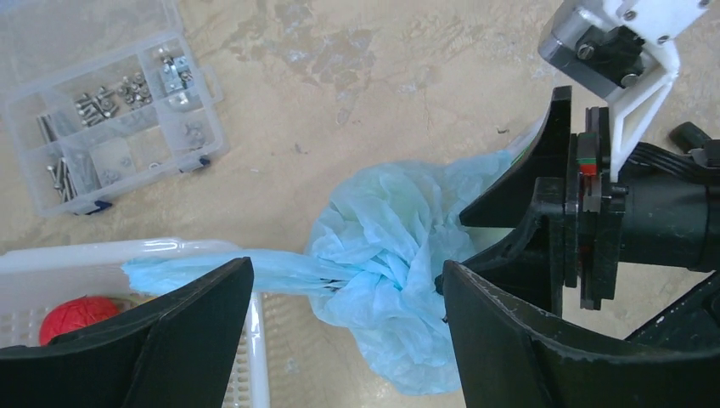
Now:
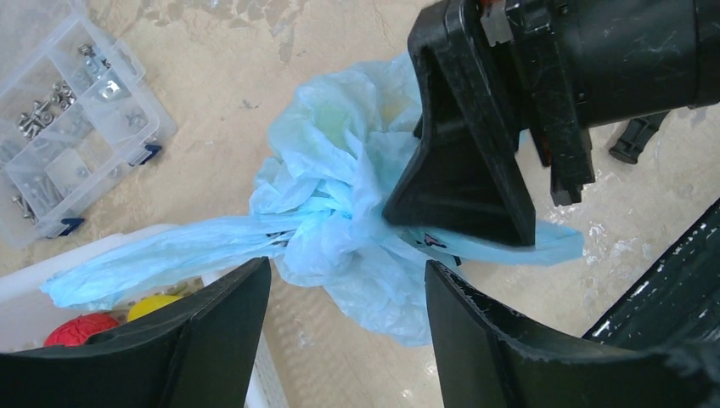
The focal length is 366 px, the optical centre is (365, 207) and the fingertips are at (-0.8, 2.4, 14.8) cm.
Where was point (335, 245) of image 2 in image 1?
[385, 310]
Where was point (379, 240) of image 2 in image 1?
[421, 315]
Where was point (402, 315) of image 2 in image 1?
[411, 369]
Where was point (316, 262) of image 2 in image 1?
[361, 316]
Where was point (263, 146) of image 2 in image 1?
[302, 188]
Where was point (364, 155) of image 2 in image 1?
[427, 244]
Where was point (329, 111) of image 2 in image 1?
[401, 199]
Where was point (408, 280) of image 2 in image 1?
[432, 346]
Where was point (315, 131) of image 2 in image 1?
[391, 212]
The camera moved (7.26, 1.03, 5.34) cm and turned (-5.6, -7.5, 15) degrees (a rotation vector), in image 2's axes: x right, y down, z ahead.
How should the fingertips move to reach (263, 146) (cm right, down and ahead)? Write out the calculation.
In image 1: (302, 188)
Lens distortion: small
Corrected for the turn = (302, 188) rotated by (5.6, 7.5, -15) degrees = (342, 163)
Shift in x = 342 - 263 = 79 px
Pixels from centre = 342 - 365 = -23 px
Depth = (focal length * move right - pixels from centre * move ahead) / shift = (366 * 7.26 - (-23) * 5.34) / 79 = (2657.16 - (-122.82)) / 79 = 2779.98 / 79 = 35.2 cm
Right of the camera = (x - centre x) * depth / focal length = (263 - 365) * 35.2 / 366 = -9.8 cm
Down from the camera = (y - centre y) * depth / focal length = (146 - 207) * 35.2 / 366 = -5.9 cm
From the fingertips = (right, down, depth) - fingertips = (-9.8, -5.9, 35.2) - (-0.8, 2.4, 14.8) = (-9.0, -8.3, 20.4) cm
Between the fingers? no
